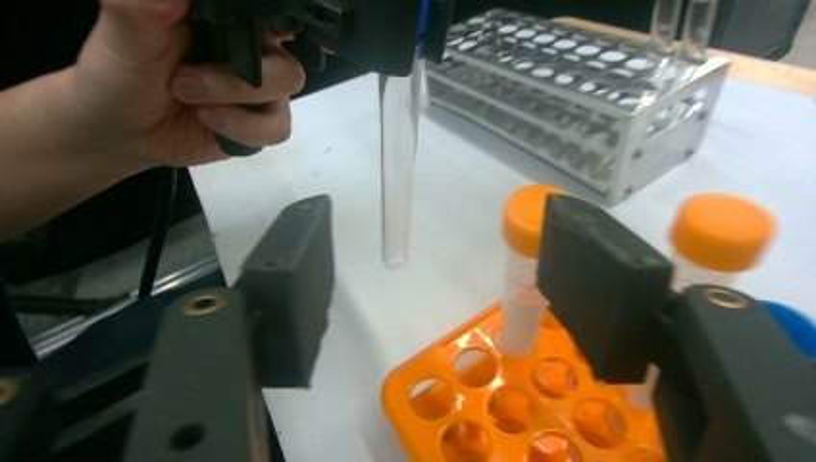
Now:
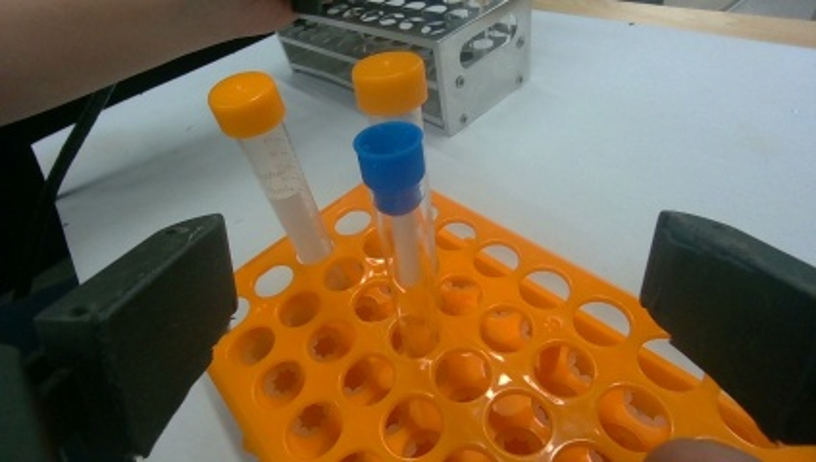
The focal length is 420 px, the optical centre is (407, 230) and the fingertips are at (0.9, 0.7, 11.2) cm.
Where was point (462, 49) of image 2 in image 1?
[649, 122]
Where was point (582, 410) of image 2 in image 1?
out of view
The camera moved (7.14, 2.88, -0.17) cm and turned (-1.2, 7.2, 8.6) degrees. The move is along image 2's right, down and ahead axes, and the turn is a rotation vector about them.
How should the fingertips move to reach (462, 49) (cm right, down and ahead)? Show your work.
Same point in image 1: (649, 122)
Lens distortion: small
Corrected for the turn = (649, 122) rotated by (1.2, -7.2, -8.6) degrees = (567, 90)
Disparity in x = 567 - 462 = 105 px
Pixels from centre = 567 - 407 = 160 px
Depth = (focal length · move right - pixels from centre · move ahead) / disparity = (420 · 7.14 - 160 · (-0.17)) / 105 = (2998.8 - (-27.2)) / 105 = 3026 / 105 = 28.8 cm
Right of the camera = (x - centre x) · depth / focal length = (462 - 407) · 28.8 / 420 = 3.8 cm
Down from the camera = (y - centre y) · depth / focal length = (49 - 230) · 28.8 / 420 = -12.4 cm
Offset = (right, down, depth) - fingertips = (3.8, -12.4, 28.8) - (0.9, 0.7, 11.2) = (2.9, -13.1, 17.6) cm
Between the fingers? no
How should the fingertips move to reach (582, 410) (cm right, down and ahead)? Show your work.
Same point in image 1: out of view, so can't triangulate
Depth by eye ≈ 12.1 cm
Right of the camera = (x - centre x) · depth / focal length = (582 - 407) · 12.1 / 420 = 5.0 cm
Down from the camera = (y - centre y) · depth / focal length = (410 - 230) · 12.1 / 420 = 5.2 cm
Offset = (right, down, depth) - fingertips = (5.0, 5.2, 12.1) - (0.9, 0.7, 11.2) = (4.1, 4.5, 0.9) cm
Between the fingers? no
